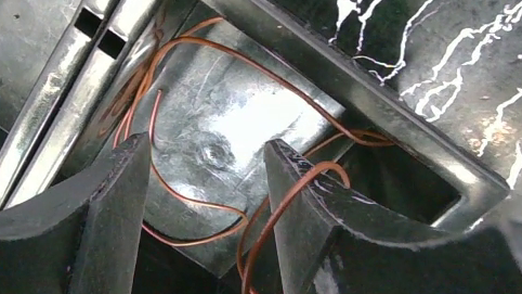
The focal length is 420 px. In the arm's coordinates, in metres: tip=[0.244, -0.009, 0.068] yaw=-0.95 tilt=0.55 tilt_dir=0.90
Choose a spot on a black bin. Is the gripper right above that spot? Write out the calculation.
Black bin: at (298, 43)
Spot straight below the gripper: (229, 91)
Offset right in the image ≈ 0.028 m
Offset up in the image ≈ 0.043 m
Image right, in the arm's axes = (cos(yaw), sin(yaw)) = (cos(-0.95), sin(-0.95)) = (0.582, -0.813)
Image up, in the arm's axes = (-sin(yaw), cos(yaw)) = (0.813, 0.582)
Move = offset right × image right + offset up × image up = 0.028 × (0.582, -0.813) + 0.043 × (0.813, 0.582) = (0.051, 0.002) m
Goal = tip + move = (0.244, -0.009) + (0.051, 0.002) = (0.295, -0.007) m
Length of the move = √(0.051² + 0.002²) = 0.051 m
Lined up (within 0.02 m)? 0.051 ≥ 0.02, so no
